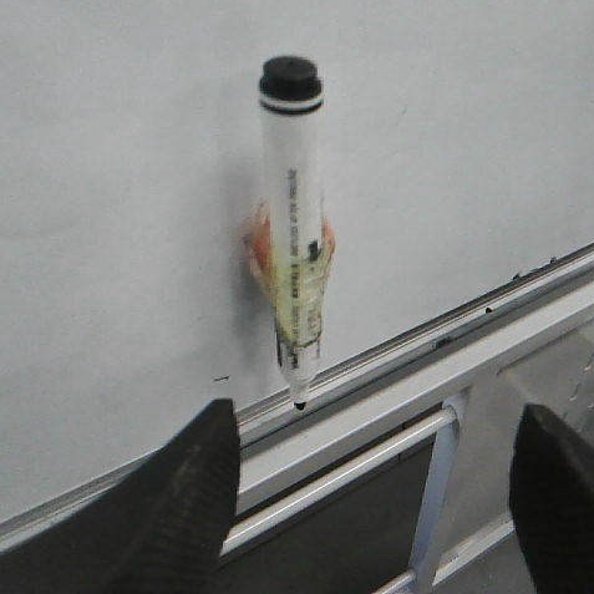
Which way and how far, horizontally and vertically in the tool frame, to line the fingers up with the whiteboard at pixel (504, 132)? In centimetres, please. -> 5.0 cm to the right, 3.9 cm up
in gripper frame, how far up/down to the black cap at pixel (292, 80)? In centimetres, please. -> 6.3 cm up
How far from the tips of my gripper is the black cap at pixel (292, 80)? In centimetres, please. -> 8.4 cm
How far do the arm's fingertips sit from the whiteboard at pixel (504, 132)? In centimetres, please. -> 15.3 cm
